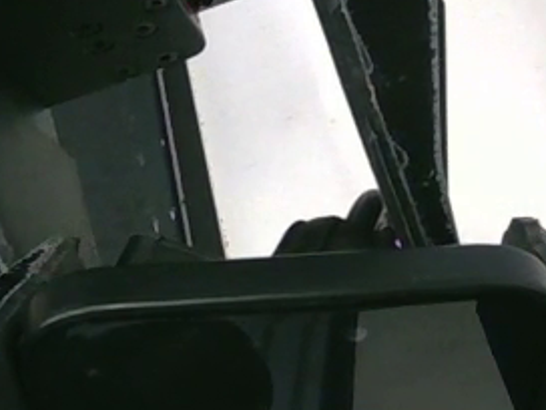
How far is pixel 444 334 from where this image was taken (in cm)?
11.2

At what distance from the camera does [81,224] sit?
0.192m

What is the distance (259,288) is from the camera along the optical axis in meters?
0.107

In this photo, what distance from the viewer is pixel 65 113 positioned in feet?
1.477

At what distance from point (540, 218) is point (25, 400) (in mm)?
297

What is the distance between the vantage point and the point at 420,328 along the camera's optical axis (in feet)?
0.363

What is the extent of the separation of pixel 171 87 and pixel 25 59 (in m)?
0.274

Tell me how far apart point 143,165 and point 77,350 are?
1.050ft

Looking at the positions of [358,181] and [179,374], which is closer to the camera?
[179,374]

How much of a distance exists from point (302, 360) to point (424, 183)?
47mm

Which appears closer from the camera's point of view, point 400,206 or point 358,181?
point 400,206

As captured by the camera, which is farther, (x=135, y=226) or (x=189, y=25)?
(x=135, y=226)

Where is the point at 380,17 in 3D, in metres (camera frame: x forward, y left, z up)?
(0.131, -0.017, 0.029)

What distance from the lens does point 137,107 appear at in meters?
0.440

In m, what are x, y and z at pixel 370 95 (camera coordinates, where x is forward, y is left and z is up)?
(0.138, -0.016, 0.018)

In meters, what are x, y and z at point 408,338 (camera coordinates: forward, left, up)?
(0.111, -0.017, -0.017)

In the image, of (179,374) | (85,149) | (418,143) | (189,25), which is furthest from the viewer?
(85,149)

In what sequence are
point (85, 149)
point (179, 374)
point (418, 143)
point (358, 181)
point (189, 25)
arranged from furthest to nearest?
1. point (85, 149)
2. point (358, 181)
3. point (189, 25)
4. point (418, 143)
5. point (179, 374)

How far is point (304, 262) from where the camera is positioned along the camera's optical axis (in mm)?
110

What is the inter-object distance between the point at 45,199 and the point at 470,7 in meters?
0.299

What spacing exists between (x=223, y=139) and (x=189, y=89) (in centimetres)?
3.6

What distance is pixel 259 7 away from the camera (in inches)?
17.66

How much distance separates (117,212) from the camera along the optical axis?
1.370 ft
